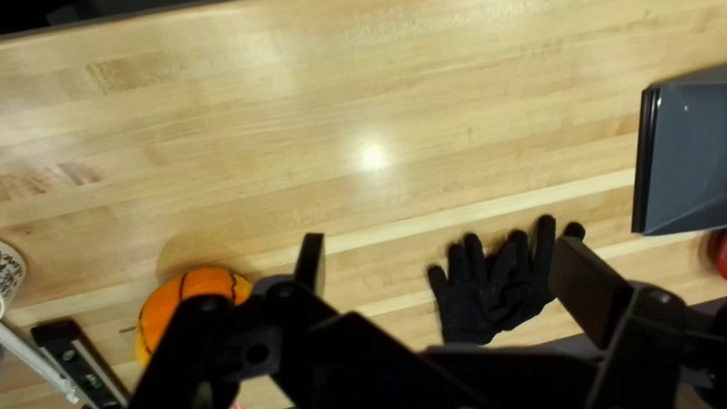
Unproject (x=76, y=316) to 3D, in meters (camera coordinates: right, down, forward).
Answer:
(-0.323, 0.126, 0.469)

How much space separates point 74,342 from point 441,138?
0.462 meters

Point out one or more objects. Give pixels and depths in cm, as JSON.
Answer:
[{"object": "grey dustpan", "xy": [689, 159], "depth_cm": 50.4}]

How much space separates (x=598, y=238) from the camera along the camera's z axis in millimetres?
564

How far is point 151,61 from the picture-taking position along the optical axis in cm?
34.4

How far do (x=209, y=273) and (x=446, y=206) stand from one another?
27.3 cm

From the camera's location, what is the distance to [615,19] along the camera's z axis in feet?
1.304

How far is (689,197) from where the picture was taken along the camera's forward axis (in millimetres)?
541

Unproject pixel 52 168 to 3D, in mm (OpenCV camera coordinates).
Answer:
(-281, -32, 376)

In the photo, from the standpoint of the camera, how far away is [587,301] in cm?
13.6

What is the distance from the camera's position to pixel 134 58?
341 mm

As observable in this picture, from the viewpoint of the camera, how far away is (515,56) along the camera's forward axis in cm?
39.8

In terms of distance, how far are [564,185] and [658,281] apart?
0.298m

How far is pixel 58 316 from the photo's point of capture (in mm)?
462

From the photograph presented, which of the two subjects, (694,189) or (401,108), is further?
(694,189)

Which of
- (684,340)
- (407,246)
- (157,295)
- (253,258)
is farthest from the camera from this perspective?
(407,246)

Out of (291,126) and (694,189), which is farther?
(694,189)

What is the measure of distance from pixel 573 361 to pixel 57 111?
0.416 metres
